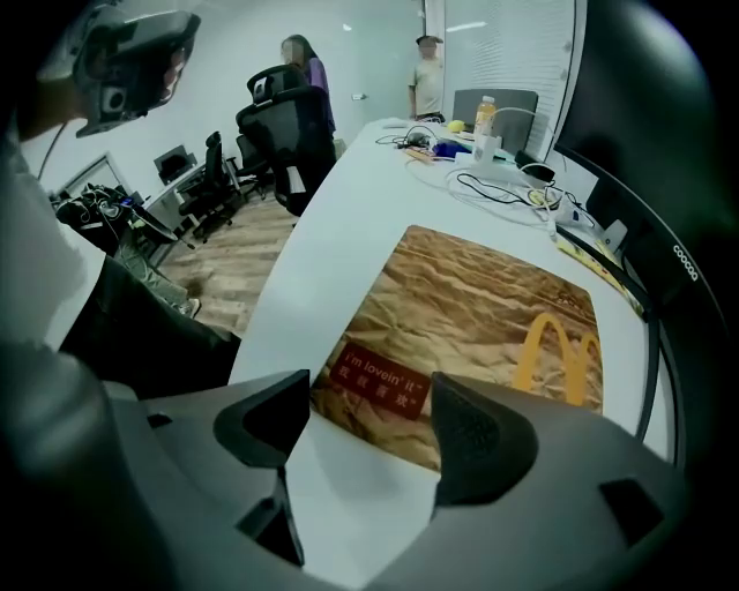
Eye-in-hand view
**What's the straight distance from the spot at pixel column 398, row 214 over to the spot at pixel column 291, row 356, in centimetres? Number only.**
19.7

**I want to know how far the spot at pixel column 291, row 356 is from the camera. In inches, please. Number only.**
4.6

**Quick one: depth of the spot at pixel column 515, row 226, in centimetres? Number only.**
19.0

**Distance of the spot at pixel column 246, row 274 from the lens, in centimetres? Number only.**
115.7

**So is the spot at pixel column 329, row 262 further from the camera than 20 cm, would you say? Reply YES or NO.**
NO.

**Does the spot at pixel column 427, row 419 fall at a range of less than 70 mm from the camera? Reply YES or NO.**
NO.

